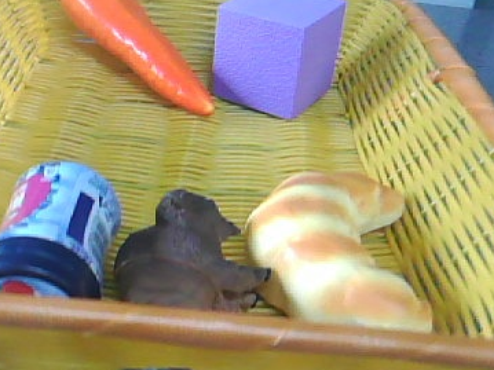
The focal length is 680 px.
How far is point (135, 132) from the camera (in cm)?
40.4
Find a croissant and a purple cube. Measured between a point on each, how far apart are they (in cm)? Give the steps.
Croissant: pixel (304, 231), depth ~ 27.6 cm
Purple cube: pixel (280, 32), depth ~ 39.7 cm
Difference in the image plane ~ 12.1 cm
Depth difference = 39.7 - 27.6 = 12.1 cm
Distance = sqrt(difference in the image plane**2 + depth difference**2) = sqrt(12.1**2 + 12.1**2) = 17.1 cm
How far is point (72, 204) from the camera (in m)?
0.260
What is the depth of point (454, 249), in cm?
29.2
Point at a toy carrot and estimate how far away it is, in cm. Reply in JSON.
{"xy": [97, 0], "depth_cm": 43.3}
